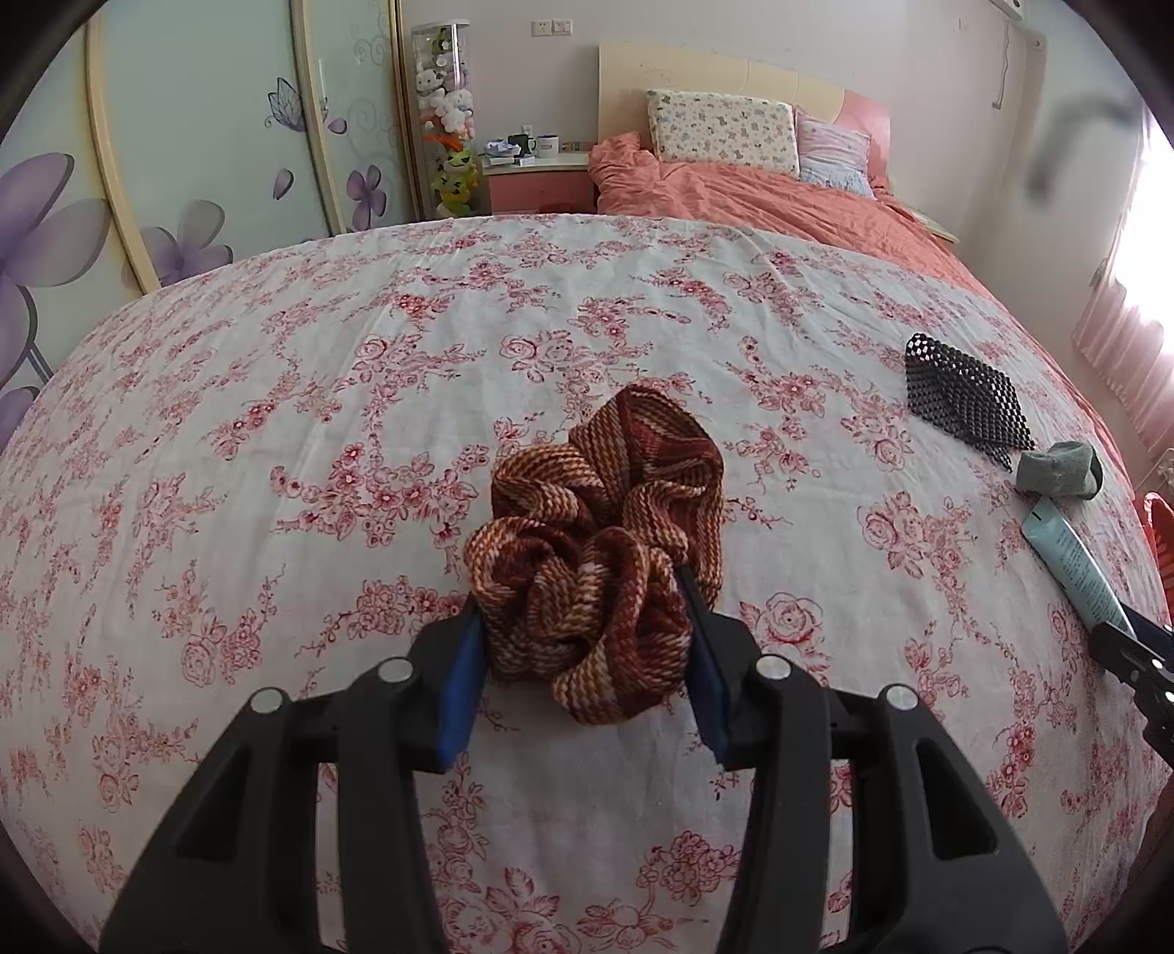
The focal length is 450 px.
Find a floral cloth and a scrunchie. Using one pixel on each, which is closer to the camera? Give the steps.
Floral cloth: pixel (294, 441), depth ~ 16.6 cm
Scrunchie: pixel (602, 558), depth ~ 10.2 cm
Depths: 10.2 < 16.6
Answer: scrunchie
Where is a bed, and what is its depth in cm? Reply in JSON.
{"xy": [771, 199], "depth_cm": 128.1}
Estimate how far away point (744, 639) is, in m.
0.09
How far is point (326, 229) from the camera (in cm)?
114.0
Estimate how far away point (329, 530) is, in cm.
13.9
